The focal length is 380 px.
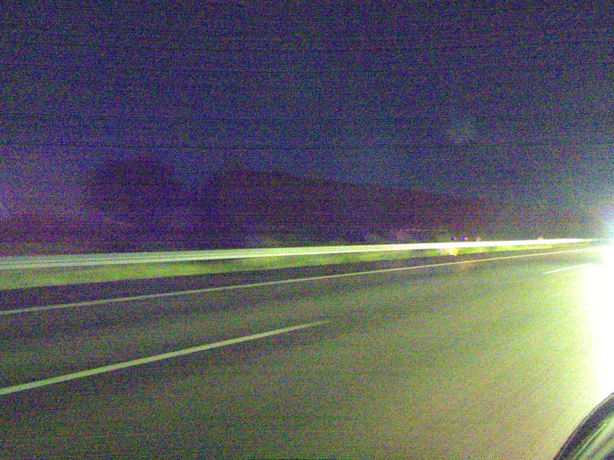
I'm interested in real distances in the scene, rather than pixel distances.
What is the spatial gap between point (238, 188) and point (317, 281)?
11.0m

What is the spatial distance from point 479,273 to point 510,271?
1.62 metres

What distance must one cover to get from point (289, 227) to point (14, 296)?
15648 mm

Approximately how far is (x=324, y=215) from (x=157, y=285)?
1620cm

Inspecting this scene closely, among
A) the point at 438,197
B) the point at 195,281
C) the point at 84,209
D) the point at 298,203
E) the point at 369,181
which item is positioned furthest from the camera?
the point at 84,209

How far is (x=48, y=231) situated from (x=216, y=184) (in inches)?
618

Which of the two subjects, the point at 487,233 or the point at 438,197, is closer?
the point at 438,197

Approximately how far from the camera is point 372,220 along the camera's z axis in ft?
91.8

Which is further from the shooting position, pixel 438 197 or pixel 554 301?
pixel 438 197

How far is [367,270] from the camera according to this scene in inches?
533

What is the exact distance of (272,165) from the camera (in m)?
49.6

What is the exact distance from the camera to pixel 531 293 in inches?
357

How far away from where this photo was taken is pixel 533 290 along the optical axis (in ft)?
31.3

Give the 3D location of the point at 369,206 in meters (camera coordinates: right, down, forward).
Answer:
(4.54, -1.70, 27.85)

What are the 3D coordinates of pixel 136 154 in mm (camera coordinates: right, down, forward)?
(-20054, -8503, 44005)

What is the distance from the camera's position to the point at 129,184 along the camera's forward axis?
40.4 m

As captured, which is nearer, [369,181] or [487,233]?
[369,181]

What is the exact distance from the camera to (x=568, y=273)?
13.5 m

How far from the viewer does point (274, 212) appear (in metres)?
22.1

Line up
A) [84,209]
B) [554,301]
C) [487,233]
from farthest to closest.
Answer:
[84,209] → [487,233] → [554,301]

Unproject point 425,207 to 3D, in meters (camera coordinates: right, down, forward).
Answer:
(10.07, -1.83, 32.75)

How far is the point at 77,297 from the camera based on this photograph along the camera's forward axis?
308 inches

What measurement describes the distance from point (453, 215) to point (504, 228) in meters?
9.77
